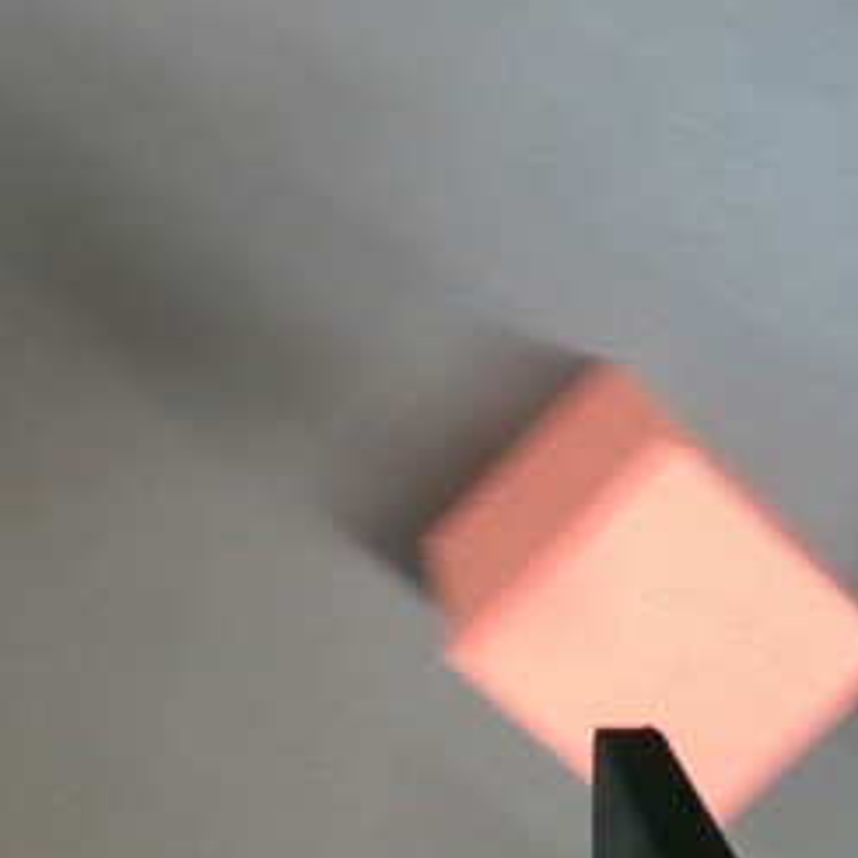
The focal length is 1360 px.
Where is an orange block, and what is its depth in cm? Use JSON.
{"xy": [614, 586], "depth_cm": 24.3}
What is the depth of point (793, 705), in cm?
24.2
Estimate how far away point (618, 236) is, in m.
0.299
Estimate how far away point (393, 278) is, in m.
0.304
